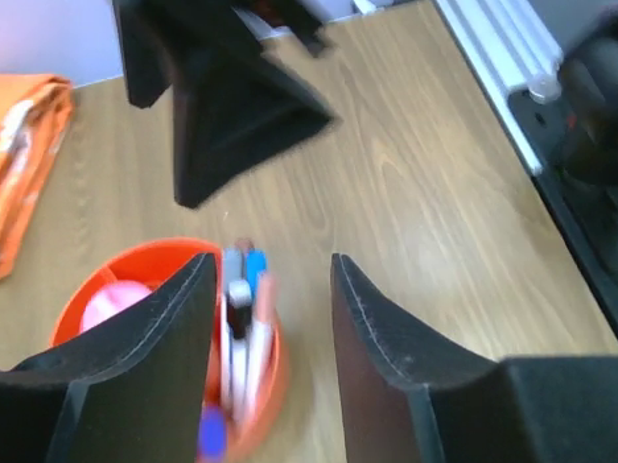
Figure out the distance from the fingertips to the blue cap @ [214, 425]. Tell me briefly.
6.4 inches.
Distance of the pink highlighter from the gripper fingertips? Tell me briefly.
Something like 6.2 inches.
